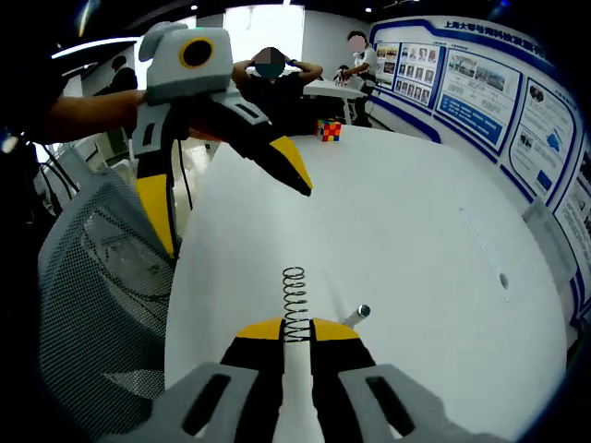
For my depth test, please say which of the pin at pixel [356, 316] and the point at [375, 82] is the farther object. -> The point at [375, 82]
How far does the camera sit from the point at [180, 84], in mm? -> 101 mm
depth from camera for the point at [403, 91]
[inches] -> 92.4 in
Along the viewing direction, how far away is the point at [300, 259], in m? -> 0.251 m
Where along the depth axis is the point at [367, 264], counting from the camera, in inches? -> 9.9 in
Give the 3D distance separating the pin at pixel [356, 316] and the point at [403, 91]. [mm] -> 3676 mm
